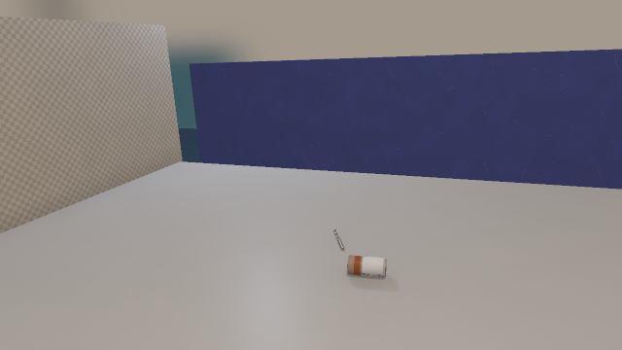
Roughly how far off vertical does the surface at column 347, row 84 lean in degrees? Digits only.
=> 0
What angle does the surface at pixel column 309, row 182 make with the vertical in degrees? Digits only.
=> 90
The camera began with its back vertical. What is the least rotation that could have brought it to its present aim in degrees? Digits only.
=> 16
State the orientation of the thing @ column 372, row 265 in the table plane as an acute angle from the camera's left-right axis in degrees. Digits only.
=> 14
